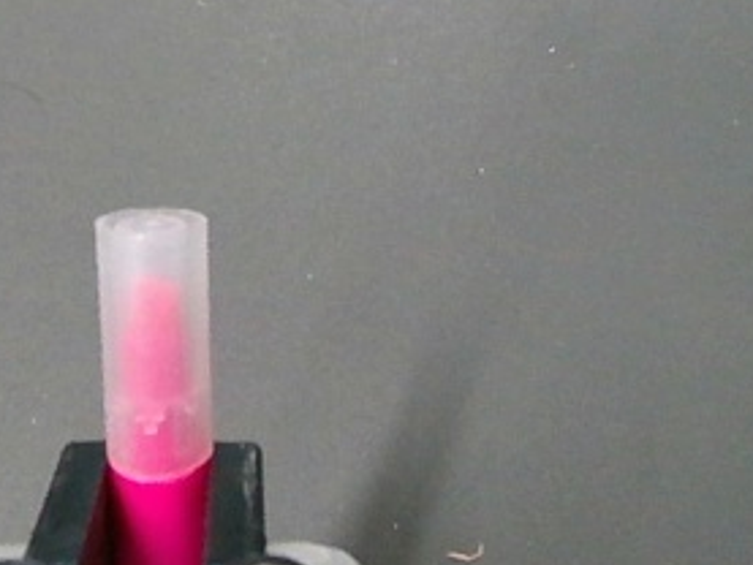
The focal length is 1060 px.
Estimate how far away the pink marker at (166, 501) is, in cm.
15.0
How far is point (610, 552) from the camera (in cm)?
25.4
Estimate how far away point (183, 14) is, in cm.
34.8
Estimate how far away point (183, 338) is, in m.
0.142
